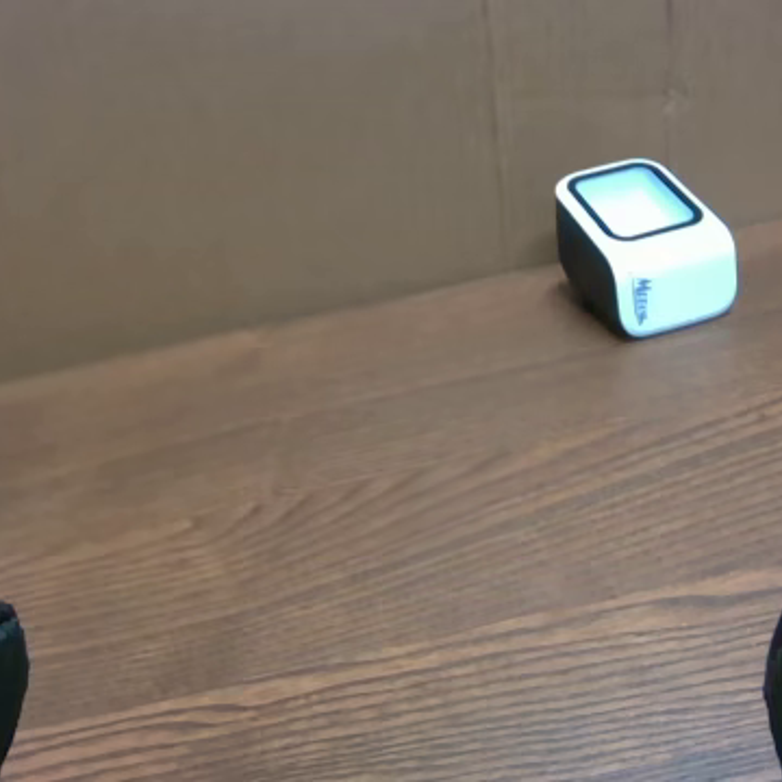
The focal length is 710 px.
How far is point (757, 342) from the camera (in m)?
0.459
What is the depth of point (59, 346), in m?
0.646
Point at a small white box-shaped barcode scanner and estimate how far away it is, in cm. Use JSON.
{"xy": [646, 242], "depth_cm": 47.1}
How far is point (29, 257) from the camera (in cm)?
60.1
